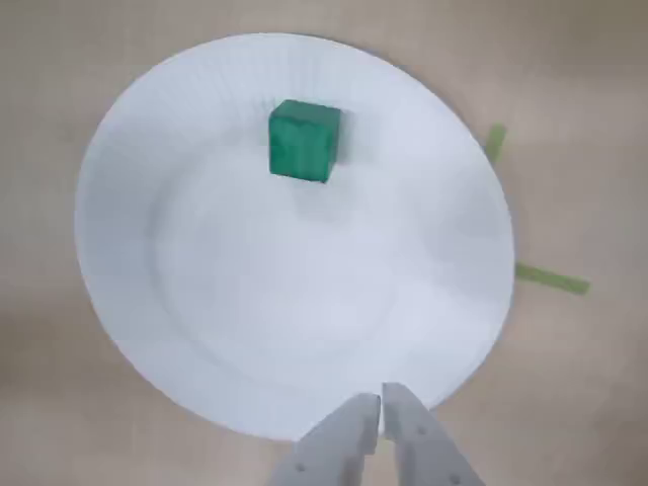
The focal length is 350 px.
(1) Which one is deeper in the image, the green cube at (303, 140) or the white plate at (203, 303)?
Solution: I think the white plate.
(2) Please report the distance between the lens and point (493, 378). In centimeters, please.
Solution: About 16.8 centimeters.
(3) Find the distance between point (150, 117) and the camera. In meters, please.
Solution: Looks like 0.132 meters.
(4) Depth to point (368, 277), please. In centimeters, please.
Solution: The camera is 15.5 centimeters from point (368, 277).
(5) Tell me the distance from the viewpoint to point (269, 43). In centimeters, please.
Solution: Close to 11.3 centimeters.
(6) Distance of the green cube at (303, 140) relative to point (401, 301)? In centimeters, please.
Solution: Best guess: 8.4 centimeters.
